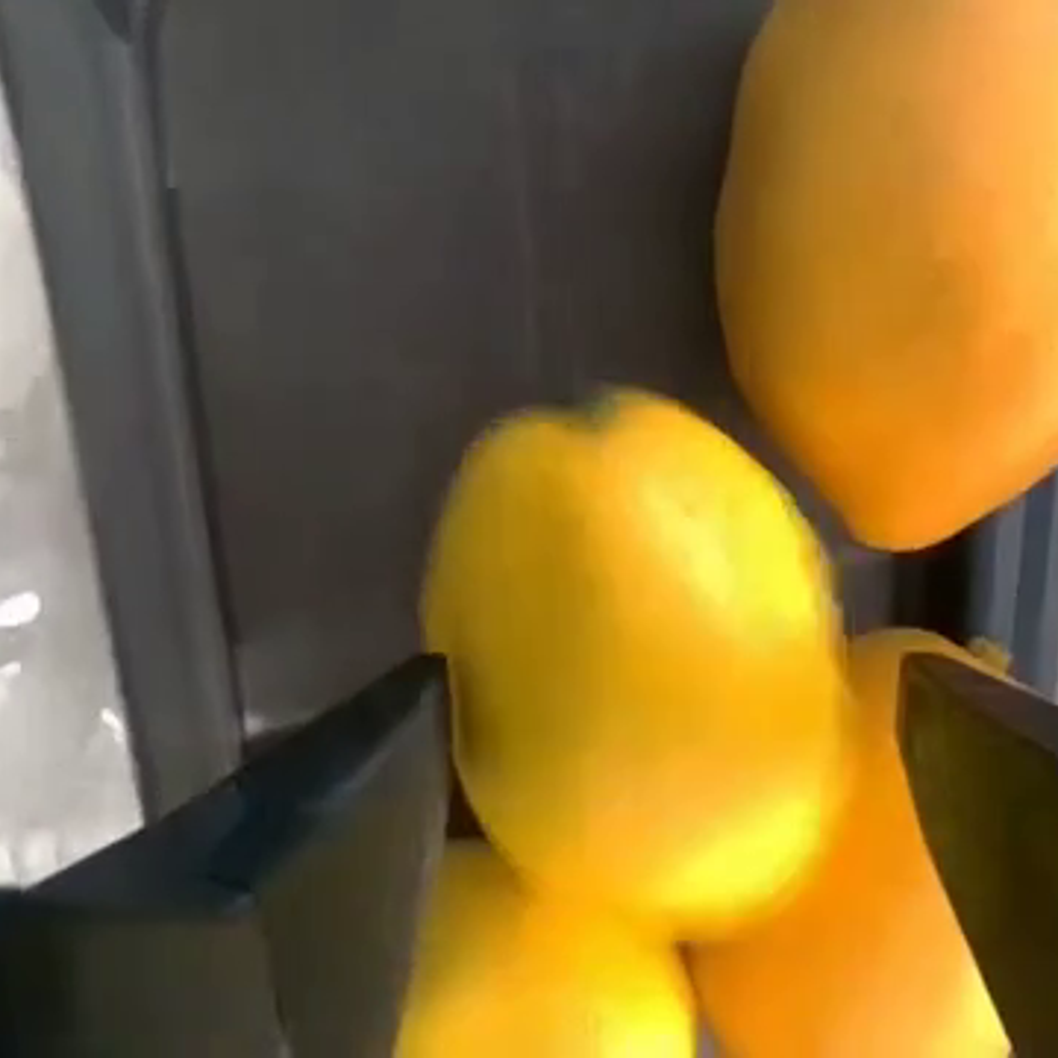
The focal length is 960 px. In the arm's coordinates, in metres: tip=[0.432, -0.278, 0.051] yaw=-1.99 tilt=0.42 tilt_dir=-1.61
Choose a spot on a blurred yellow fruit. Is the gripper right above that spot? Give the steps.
Blurred yellow fruit: at (630, 662)
Where the gripper would land: (692, 693)
Error right in the image ≈ -0.010 m
Error up in the image ≈ 0.006 m
Image right, in the arm's axes = (cos(yaw), sin(yaw)) = (cos(-1.99), sin(-1.99)) = (-0.407, -0.913)
Image up, in the arm's axes = (-sin(yaw), cos(yaw)) = (0.913, -0.407)
Move = error right · image right + error up · image up = -0.010 · (-0.407, -0.913) + 0.006 · (0.913, -0.407) = (0.010, 0.007) m
New position = tip + move = (0.432, -0.278) + (0.010, 0.007) = (0.442, -0.271) m
Length of the move = √(0.010² + 0.007²) = 0.012 m
Lined up (within 0.02 m)? 0.012 < 0.02, so yes
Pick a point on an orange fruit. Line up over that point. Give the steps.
Orange fruit: at (953, 268)
Where the gripper would land: (692, 693)
Error right in the image ≈ 0.027 m
Error up in the image ≈ 0.047 m
Image right, in the arm's axes = (cos(yaw), sin(yaw)) = (cos(-1.99), sin(-1.99)) = (-0.407, -0.913)
Image up, in the arm's axes = (-sin(yaw), cos(yaw)) = (0.913, -0.407)
Move = error right · image right + error up · image up = 0.027 · (-0.407, -0.913) + 0.047 · (0.913, -0.407) = (0.032, -0.044) m
New position = tip + move = (0.432, -0.278) + (0.032, -0.044) = (0.464, -0.322) m
Length of the move = √(0.032² + (-0.044)²) = 0.054 m
Lined up already (within 0.02 m)? 0.054 ≥ 0.02, so no
